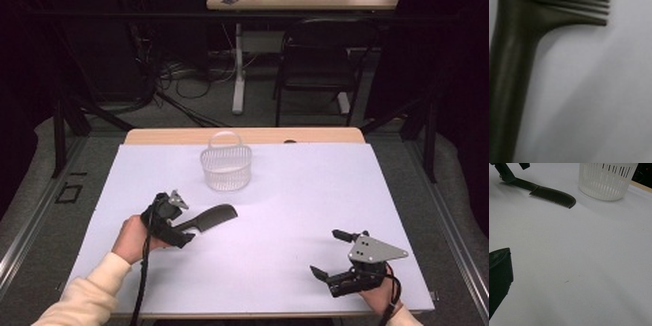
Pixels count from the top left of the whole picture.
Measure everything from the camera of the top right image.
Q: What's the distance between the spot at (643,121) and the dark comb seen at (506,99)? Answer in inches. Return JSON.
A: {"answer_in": 2}
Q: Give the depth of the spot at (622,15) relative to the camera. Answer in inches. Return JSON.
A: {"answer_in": 6}
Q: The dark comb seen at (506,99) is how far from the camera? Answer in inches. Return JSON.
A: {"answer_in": 5}
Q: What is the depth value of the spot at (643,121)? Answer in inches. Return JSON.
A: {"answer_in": 5}
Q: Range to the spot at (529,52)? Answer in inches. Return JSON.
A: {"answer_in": 5}
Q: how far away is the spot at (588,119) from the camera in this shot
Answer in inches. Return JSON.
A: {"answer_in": 5}
